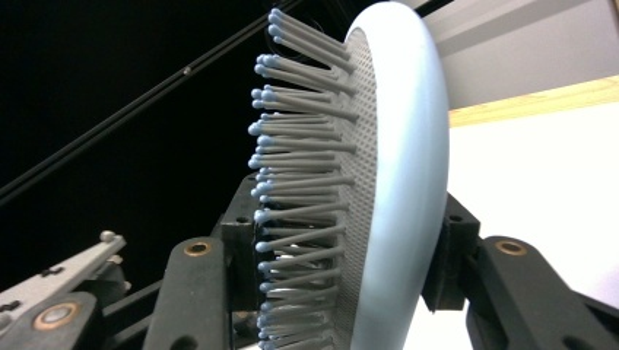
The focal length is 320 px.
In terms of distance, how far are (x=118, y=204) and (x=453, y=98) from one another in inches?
61.64

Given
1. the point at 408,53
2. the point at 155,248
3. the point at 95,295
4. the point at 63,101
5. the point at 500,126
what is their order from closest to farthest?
the point at 408,53 < the point at 95,295 < the point at 500,126 < the point at 63,101 < the point at 155,248

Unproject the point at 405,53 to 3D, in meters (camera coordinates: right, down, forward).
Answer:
(0.019, -0.024, 0.063)

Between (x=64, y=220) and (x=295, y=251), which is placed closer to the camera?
(x=295, y=251)

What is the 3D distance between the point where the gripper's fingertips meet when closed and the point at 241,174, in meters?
1.220

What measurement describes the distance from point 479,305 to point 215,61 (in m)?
1.277

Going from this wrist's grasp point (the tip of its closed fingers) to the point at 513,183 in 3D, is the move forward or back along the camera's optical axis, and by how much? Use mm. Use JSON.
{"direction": "forward", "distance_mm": 197}

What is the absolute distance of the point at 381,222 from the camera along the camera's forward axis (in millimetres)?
64

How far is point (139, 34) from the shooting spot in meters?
1.073

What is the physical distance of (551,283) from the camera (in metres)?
0.059

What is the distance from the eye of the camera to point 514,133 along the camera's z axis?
372 millimetres

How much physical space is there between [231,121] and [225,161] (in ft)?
0.519

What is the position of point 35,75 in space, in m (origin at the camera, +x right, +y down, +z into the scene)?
(-0.832, -0.304, 0.960)

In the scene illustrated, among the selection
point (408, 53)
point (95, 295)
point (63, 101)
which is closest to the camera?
point (408, 53)

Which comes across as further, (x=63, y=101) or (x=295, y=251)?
(x=63, y=101)

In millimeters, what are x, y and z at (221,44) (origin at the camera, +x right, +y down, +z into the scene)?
(-330, -492, 1193)

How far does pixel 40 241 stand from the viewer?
3.275 feet

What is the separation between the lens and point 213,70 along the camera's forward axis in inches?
47.70

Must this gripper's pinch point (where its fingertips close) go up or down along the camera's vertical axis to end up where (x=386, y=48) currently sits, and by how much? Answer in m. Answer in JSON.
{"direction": "up", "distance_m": 0.033}

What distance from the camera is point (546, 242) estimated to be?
239 millimetres

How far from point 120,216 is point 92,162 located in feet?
0.667

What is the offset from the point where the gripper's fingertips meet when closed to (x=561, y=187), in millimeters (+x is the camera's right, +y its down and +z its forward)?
(209, 5, 159)

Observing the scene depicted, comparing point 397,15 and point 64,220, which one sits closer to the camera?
point 397,15

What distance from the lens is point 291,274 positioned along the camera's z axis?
7.7 centimetres

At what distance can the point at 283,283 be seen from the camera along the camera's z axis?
75 mm

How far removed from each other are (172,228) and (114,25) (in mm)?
719

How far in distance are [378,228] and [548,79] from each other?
1.571 metres
